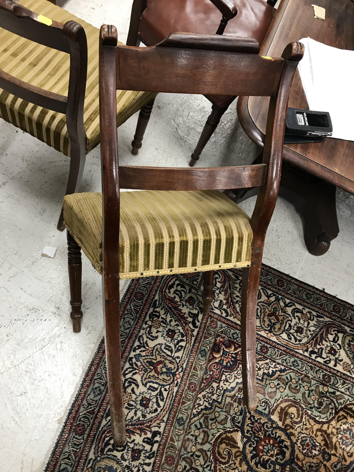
From the lens, the tapered chair leg near [114, 358] is about 143 centimetres away.
From where the picture was taken, the black electronic device is about 155 centimetres away.
The green striped upholstery near [165, 231] appears at a camera distance of 137 centimetres.
The picture puts the table pedestal at a depth of 223 centimetres.
The camera sees the chair back top rail near [194, 80] at a depth of 122 centimetres.
The actual distance between the black electronic device near [306, 126] and the chair back top rail near [194, 80] is close to 46 centimetres.
Along the camera's viewing axis, pixel [77, 1] is 264 centimetres out.
